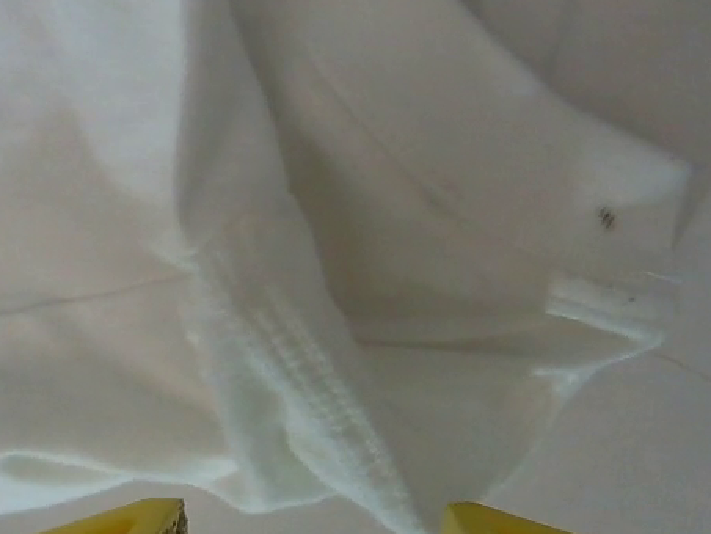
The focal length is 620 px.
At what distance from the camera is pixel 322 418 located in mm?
110

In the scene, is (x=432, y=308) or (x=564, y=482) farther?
(x=564, y=482)

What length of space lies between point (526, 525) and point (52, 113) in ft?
0.35

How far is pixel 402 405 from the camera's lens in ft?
0.39

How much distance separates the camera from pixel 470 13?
0.347 feet

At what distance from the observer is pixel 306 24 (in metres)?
0.11

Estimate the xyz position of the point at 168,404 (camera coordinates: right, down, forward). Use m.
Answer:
(-0.040, 0.029, 0.128)

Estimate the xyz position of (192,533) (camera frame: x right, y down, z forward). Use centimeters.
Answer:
(-4.2, 6.9, 15.3)

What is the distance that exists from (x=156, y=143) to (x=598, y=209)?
0.08 metres

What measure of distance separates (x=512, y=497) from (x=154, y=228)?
100 mm

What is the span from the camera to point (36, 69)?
4.40 inches

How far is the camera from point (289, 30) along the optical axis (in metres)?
0.11

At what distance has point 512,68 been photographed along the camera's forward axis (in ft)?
0.35

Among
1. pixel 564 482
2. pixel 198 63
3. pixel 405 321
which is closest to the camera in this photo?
pixel 198 63

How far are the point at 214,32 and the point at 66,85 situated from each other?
0.110 feet

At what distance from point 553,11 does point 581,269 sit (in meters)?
0.04

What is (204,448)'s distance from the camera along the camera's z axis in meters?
0.13

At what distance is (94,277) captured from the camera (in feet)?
0.41

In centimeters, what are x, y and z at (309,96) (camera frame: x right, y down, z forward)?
(-0.8, -2.9, 10.8)

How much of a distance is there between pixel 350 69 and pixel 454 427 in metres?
0.07

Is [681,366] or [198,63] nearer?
[198,63]

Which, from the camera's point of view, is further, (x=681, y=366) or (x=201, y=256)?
(x=681, y=366)

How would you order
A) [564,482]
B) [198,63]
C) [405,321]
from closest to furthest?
[198,63] < [405,321] < [564,482]
